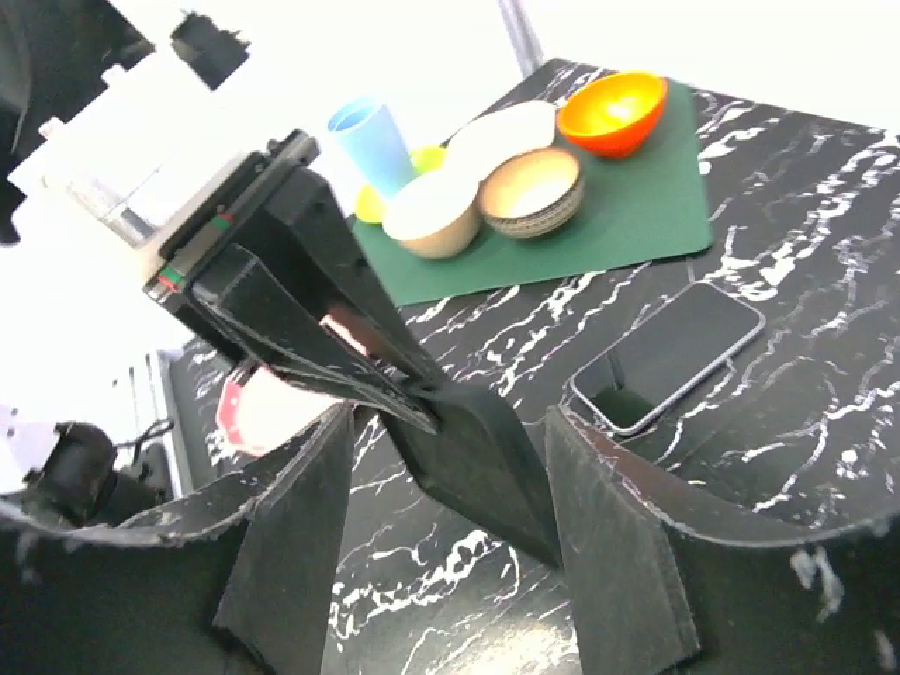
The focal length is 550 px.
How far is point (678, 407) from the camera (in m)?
0.415
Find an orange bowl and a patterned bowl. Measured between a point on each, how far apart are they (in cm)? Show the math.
Orange bowl: at (611, 116), depth ≈ 62.3 cm
Patterned bowl: at (532, 193), depth ≈ 59.8 cm
Difference in the image plane ≈ 13.4 cm
Depth difference = 62.3 − 59.8 = 2.5 cm
Distance = √(difference in the image plane² + depth difference²) = √(13.4² + 2.5²) = 13.6 cm
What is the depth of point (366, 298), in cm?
21.9
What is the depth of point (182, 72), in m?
0.136
